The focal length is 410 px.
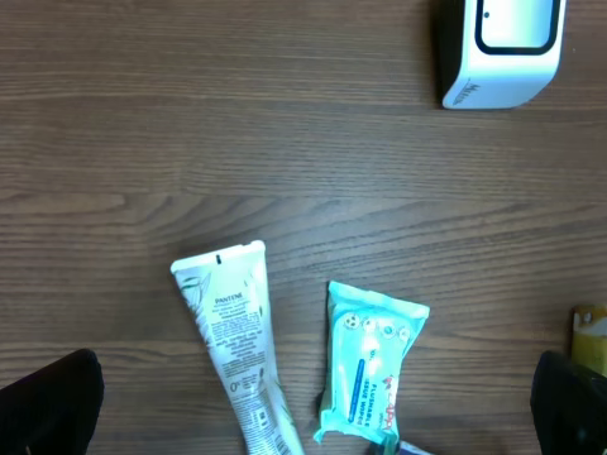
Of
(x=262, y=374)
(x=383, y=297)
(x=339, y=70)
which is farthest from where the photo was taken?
(x=339, y=70)

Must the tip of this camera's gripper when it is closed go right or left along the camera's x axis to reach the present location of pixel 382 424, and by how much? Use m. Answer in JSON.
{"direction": "right", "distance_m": 0.056}

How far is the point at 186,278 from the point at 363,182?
177 mm

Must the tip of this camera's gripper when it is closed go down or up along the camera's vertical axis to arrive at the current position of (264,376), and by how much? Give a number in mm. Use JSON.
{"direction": "down", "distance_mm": 83}

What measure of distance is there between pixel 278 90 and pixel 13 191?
0.243 metres

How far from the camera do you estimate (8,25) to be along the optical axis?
0.362 meters

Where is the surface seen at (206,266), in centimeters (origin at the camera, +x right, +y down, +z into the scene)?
(-7.6, 3.1, 32.5)

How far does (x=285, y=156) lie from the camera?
0.373 m

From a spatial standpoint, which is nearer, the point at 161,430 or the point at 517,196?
the point at 161,430

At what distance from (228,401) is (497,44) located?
14.63 inches

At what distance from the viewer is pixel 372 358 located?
0.973 ft

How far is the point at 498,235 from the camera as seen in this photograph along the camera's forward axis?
385 mm

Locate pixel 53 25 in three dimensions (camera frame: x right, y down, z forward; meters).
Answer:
(-0.222, -0.179, 0.366)

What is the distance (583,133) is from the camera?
1.335ft

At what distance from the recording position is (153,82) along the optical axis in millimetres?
369

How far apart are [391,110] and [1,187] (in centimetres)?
34.8

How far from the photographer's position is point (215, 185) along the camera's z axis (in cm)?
36.4

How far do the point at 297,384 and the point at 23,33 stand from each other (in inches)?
15.36

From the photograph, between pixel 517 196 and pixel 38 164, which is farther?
pixel 517 196

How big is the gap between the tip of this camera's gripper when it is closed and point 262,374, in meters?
0.245

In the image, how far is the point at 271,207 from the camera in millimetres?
366

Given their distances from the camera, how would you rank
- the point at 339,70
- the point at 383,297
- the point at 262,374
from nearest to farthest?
the point at 262,374 → the point at 383,297 → the point at 339,70

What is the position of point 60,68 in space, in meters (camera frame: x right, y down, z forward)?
(-0.214, -0.139, 0.362)

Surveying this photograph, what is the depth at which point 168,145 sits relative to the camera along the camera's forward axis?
0.364 m

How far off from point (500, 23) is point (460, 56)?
0.127 ft

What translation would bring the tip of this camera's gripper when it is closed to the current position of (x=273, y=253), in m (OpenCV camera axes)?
(-0.027, -0.011, 0.267)
